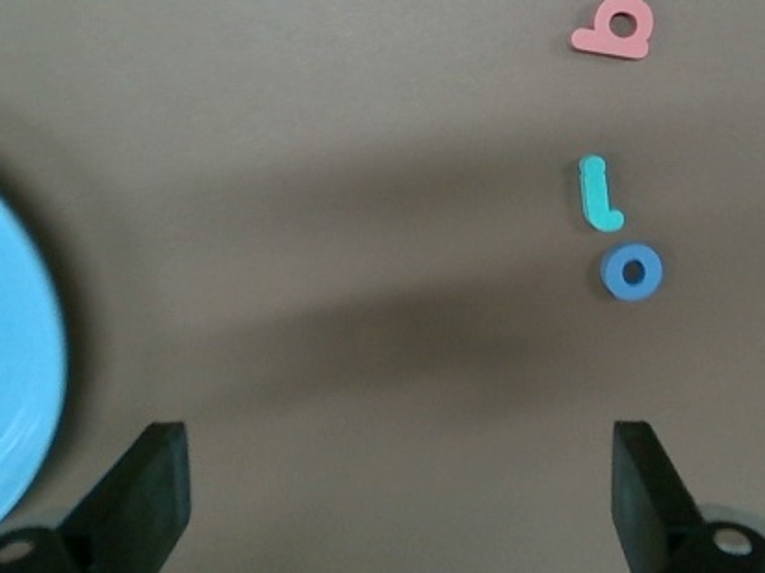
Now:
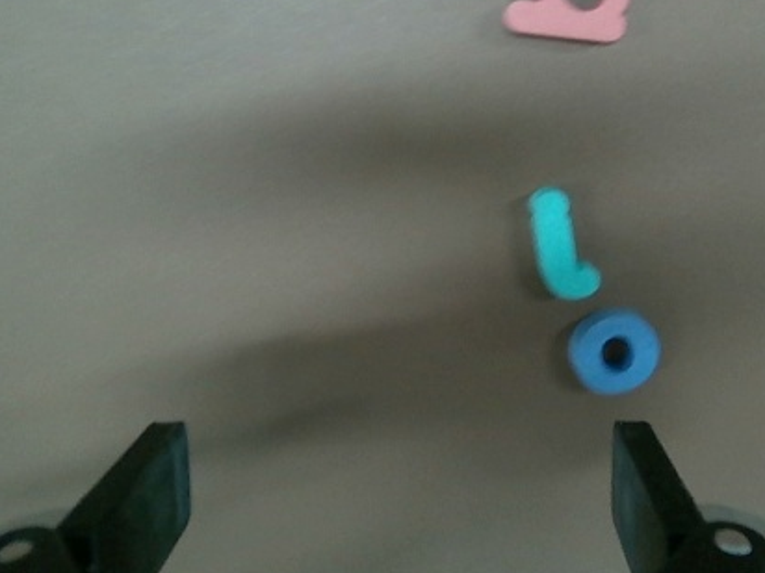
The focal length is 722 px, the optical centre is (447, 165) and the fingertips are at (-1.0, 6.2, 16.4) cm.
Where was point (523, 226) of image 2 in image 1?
[574, 179]
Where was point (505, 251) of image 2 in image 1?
[559, 198]
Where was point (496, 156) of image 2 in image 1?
[558, 132]
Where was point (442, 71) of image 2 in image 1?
[525, 73]
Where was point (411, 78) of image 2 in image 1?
[504, 76]
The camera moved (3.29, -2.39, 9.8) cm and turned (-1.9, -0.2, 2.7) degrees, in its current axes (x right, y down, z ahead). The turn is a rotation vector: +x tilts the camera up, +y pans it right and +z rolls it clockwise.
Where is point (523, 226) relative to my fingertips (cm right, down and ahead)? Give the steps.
Same point in image 1: (574, 179)
Lens distortion: small
Without the rotation = (574, 179) rotated by (1.9, 0.2, -2.7) degrees = (577, 149)
Shift in y = 149 - 226 = -77 px
Pixels from centre = 149 - 165 = -16 px
Depth = (focal length · move down - pixels from centre · move ahead) / shift = (722 · (-2.39) - (-16) · 9.8) / (-77) = (-1725.58 - (-156.8)) / (-77) = -1568.78 / (-77) = 20.4 cm
Right of the camera = (x - centre x) · depth / focal length = (523 - 447) · 20.4 / 722 = 2.1 cm
Down from the camera = (y - centre y) · depth / focal length = (226 - 165) · 20.4 / 722 = 1.7 cm
Offset = (right, down, depth) - fingertips = (2.1, 1.7, 20.4) - (-1.0, 6.2, 16.4) = (3.1, -4.5, 4.0) cm
Between the fingers? no
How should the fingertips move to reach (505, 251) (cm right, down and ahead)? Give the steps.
Same point in image 1: (559, 198)
Lens distortion: small
Without the rotation = (559, 198) rotated by (1.9, 0.2, -2.7) degrees = (562, 169)
Shift in y = 169 - 251 = -82 px
Pixels from centre = 169 - 165 = 4 px
Depth = (focal length · move down - pixels from centre · move ahead) / shift = (722 · (-2.39) - 4 · 9.8) / (-82) = (-1725.58 - 39.2) / (-82) = -1764.78 / (-82) = 21.5 cm
Right of the camera = (x - centre x) · depth / focal length = (505 - 447) · 21.5 / 722 = 1.7 cm
Down from the camera = (y - centre y) · depth / focal length = (251 - 165) · 21.5 / 722 = 2.6 cm
Offset = (right, down, depth) - fingertips = (1.7, 2.6, 21.5) - (-1.0, 6.2, 16.4) = (2.7, -3.6, 5.1) cm
Between the fingers? no
